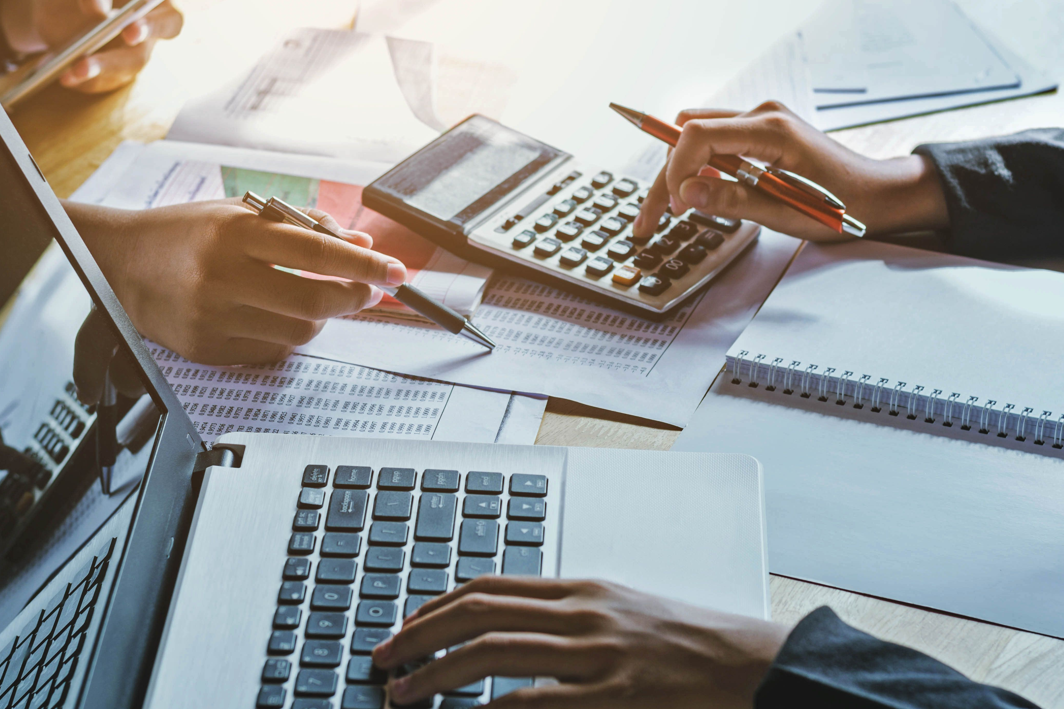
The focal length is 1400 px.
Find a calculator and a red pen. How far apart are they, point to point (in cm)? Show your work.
Calculator: pixel (552, 219), depth ≈ 68.3 cm
Red pen: pixel (762, 178), depth ≈ 67.5 cm
Offset across the image ≈ 10.3 cm
Depth offset = 68.3 − 67.5 = 0.8 cm
Straight-line distance = √(offset across the image² + depth offset²) = √(10.3² + 0.8²) = 10.3 cm
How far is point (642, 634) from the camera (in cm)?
47.9
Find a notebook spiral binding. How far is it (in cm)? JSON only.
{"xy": [939, 407], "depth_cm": 57.2}
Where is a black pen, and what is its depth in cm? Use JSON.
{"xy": [397, 294], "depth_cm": 64.5}
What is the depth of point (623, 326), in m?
0.645
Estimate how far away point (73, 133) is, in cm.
81.2
